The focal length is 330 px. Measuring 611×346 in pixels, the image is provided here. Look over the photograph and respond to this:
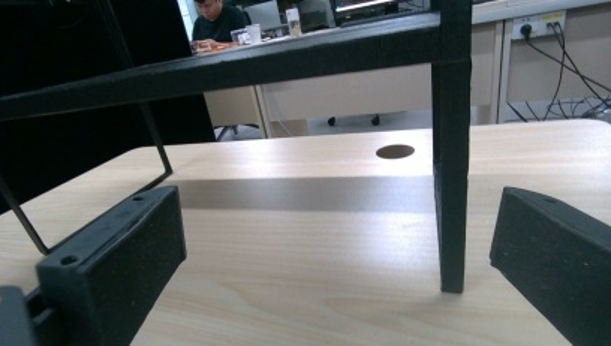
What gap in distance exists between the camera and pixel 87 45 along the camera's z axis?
1228mm

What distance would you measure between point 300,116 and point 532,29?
39.15 inches

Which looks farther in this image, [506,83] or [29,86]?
[506,83]

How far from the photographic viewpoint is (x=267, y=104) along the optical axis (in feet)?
5.39

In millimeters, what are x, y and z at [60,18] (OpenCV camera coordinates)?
(-855, -539, 1139)

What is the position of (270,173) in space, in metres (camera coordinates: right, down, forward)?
(-0.055, 0.000, 0.510)

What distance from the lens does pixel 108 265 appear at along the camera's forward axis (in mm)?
63

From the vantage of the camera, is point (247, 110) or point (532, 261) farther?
point (247, 110)

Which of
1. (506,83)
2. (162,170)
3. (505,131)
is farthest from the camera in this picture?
(506,83)

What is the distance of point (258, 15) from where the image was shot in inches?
164.21

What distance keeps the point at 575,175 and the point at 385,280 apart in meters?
0.26

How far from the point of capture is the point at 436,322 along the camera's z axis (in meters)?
0.22

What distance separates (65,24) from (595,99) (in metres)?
1.98

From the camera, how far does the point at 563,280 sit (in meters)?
0.07

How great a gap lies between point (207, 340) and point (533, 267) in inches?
9.27

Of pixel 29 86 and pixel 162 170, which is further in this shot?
pixel 29 86

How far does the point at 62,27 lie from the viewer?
1147mm

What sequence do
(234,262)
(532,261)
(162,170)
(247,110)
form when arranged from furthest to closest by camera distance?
(247,110), (162,170), (234,262), (532,261)

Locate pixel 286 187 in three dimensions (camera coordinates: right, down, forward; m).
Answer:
(-0.026, 0.021, 0.453)

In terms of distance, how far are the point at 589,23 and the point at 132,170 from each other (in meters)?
1.52

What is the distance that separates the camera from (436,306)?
235 mm

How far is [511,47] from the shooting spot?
123.7cm

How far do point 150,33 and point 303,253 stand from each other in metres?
1.25
